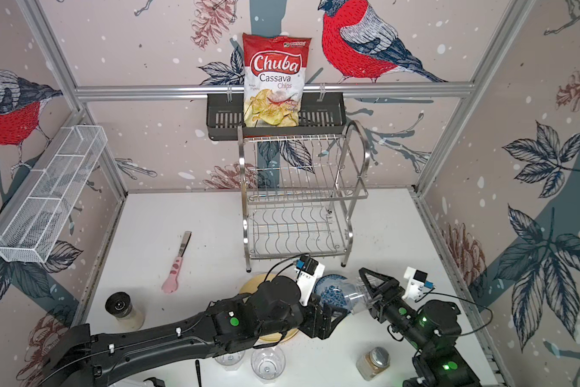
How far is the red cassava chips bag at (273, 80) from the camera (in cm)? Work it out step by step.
Endpoints: (243, 80), (303, 80)
True span ≈ 16.5 cm
Span in the image = 303 − 243 = 60 px
Focal length ≈ 310 px
Depth = focal length × true span / span in the image = 310 × 16.5 / 60 = 85.2 cm
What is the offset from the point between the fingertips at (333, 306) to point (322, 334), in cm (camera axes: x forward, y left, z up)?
-8.3, 4.1, -3.0
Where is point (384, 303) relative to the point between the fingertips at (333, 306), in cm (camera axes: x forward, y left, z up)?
-1.3, -10.7, 1.1
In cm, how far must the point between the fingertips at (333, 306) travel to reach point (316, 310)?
11.2
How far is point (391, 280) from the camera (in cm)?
69.1
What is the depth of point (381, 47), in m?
0.89
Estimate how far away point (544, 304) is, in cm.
73.7
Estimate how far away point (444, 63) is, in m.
0.90
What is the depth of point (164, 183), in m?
1.25
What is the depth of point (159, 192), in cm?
126.2
